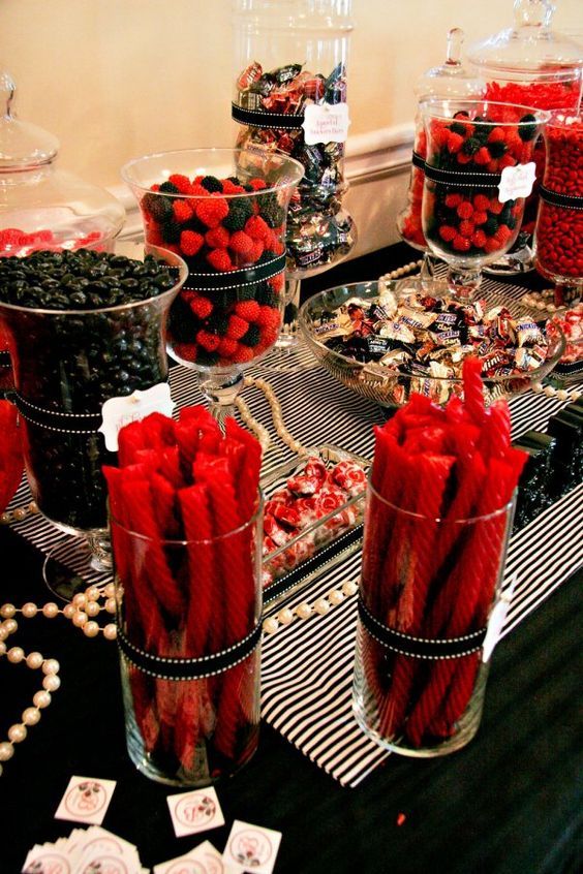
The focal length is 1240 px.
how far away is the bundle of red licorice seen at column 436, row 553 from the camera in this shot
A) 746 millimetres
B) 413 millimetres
A
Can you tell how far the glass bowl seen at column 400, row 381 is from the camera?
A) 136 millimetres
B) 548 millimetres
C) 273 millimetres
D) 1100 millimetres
D
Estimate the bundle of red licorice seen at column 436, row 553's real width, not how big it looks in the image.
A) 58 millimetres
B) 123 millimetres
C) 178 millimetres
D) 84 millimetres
D
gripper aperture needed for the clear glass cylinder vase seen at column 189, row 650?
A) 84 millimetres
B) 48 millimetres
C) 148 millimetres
A
